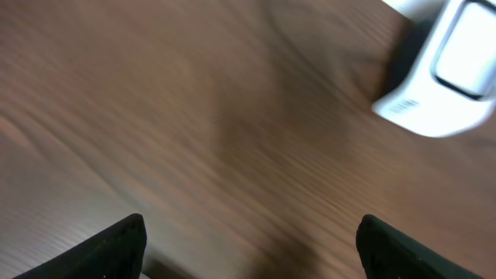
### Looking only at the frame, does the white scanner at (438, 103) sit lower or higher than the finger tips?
higher

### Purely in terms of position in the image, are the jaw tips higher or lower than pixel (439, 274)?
higher

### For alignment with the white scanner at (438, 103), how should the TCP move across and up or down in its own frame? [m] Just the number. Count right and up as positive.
(0.169, 0.003)

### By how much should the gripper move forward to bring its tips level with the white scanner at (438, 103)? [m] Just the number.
0.145

